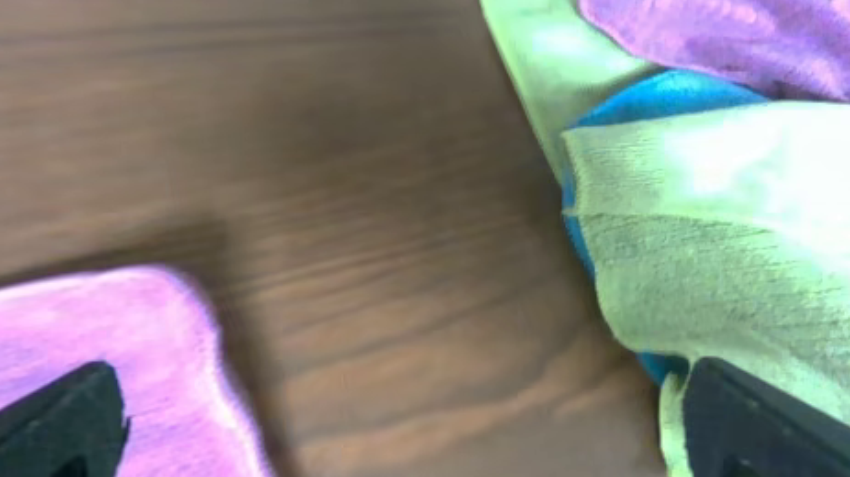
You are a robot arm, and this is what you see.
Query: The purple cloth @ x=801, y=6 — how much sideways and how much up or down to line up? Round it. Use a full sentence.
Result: Getting the TCP in line with the purple cloth @ x=801, y=6 takes 21 centimetres right and 3 centimetres up.
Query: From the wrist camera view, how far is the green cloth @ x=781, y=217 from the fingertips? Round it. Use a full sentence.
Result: The green cloth @ x=781, y=217 is located 24 centimetres from the end effector's fingertips.
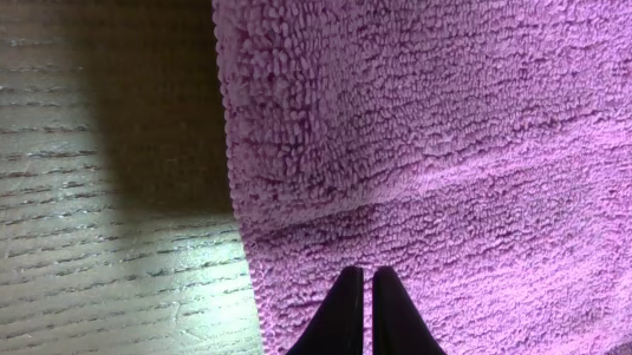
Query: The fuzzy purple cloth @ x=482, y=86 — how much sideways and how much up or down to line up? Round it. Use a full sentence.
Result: Getting the TCP in line with the fuzzy purple cloth takes 3 centimetres right and 4 centimetres up.
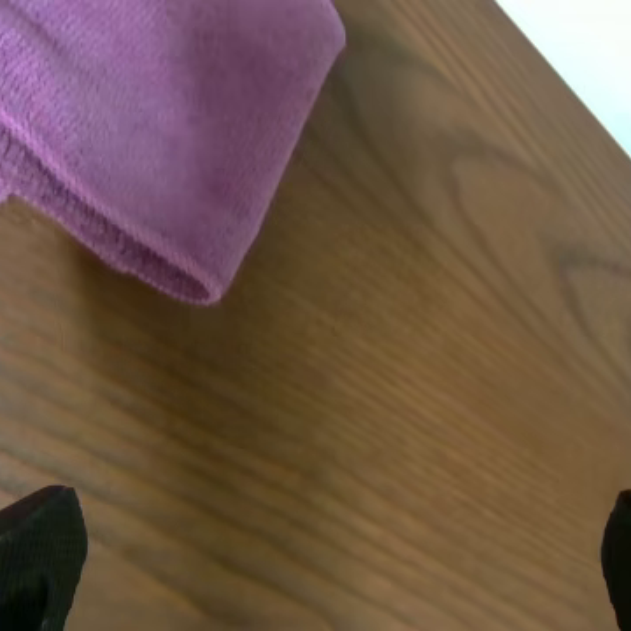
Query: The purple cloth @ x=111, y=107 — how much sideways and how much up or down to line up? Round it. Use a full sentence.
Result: Getting the TCP in line with the purple cloth @ x=111, y=107 takes 7 centimetres left and 5 centimetres up.
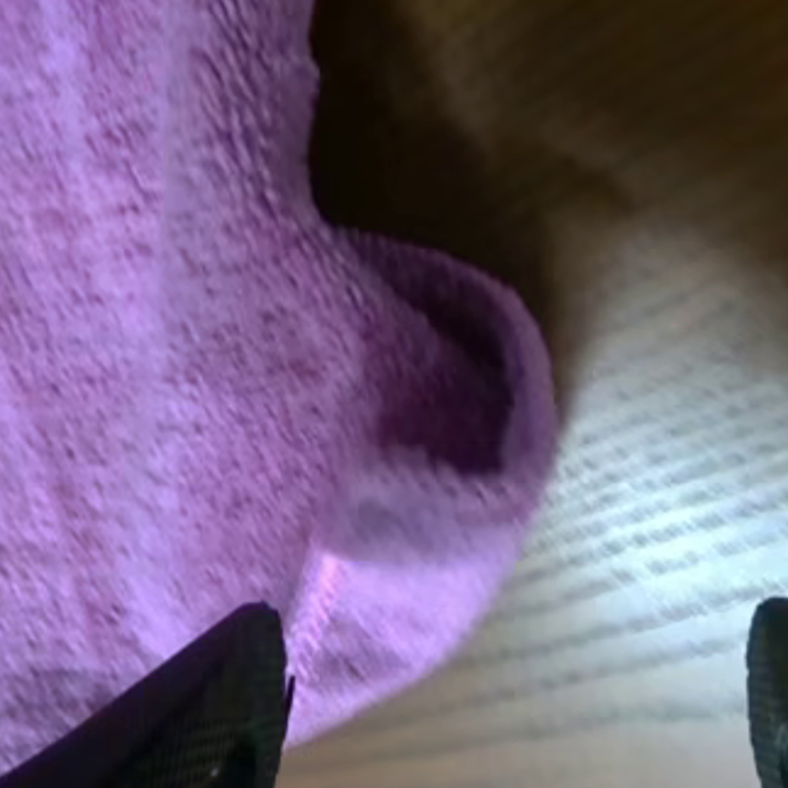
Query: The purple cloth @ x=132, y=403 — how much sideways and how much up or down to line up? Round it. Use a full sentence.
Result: Getting the TCP in line with the purple cloth takes 6 centimetres left and 1 centimetre up.
